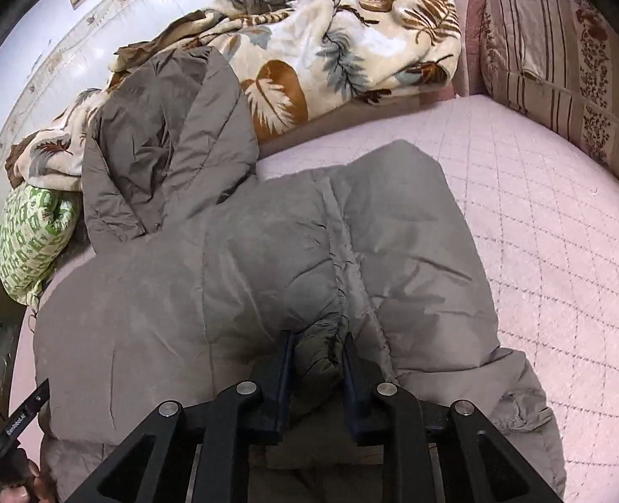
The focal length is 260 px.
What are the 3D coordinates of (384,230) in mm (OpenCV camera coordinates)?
(38, -11, 128)

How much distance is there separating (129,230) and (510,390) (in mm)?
378

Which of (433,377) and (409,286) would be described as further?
(409,286)

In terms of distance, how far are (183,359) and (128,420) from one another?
1.95 inches

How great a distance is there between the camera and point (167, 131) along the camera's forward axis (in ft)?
0.975

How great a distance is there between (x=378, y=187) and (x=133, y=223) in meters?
0.290

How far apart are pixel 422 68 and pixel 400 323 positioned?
14.53 inches

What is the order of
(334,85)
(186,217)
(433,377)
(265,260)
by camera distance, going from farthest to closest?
(334,85) → (186,217) → (265,260) → (433,377)

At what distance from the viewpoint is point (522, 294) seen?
13.0 cm

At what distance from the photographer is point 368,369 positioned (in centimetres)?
8.4

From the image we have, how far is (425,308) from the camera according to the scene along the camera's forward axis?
103mm

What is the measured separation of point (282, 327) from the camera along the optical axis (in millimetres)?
118

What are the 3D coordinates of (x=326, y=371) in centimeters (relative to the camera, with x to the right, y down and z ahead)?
(0.7, 5.0, 10.0)

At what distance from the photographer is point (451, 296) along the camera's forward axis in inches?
4.06

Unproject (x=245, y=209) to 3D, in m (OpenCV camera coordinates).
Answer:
(-0.041, -0.027, 0.160)

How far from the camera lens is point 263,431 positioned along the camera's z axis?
2.29 inches

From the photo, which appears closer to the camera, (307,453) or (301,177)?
(307,453)

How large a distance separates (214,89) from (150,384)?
0.296m

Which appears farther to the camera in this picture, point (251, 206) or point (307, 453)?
point (251, 206)

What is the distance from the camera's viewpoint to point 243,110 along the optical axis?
0.855ft

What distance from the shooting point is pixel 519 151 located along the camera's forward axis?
0.220m

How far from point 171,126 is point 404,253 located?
0.344 m

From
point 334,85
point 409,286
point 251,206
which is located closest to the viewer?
point 409,286
